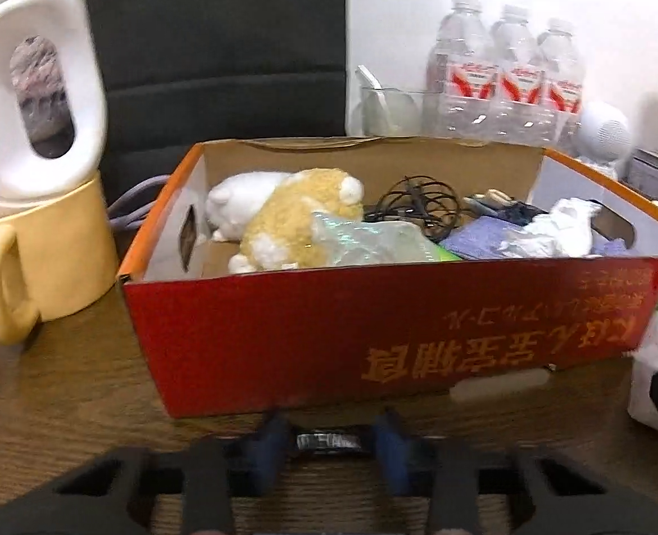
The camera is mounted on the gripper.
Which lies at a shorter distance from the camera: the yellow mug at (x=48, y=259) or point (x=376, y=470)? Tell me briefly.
Going with point (x=376, y=470).

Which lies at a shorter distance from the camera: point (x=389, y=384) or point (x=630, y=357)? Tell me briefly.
Going with point (x=389, y=384).

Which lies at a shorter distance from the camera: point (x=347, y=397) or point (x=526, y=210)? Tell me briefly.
Going with point (x=347, y=397).

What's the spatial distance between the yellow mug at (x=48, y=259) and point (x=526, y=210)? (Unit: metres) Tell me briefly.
roughly 0.365 meters

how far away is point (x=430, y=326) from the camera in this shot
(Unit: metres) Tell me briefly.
Looks like 0.157 meters.

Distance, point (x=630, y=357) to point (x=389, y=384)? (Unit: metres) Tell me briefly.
That's roughly 0.157 meters.

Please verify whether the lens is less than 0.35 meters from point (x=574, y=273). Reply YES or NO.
YES

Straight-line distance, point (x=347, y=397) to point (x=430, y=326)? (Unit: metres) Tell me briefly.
Approximately 0.048 meters.

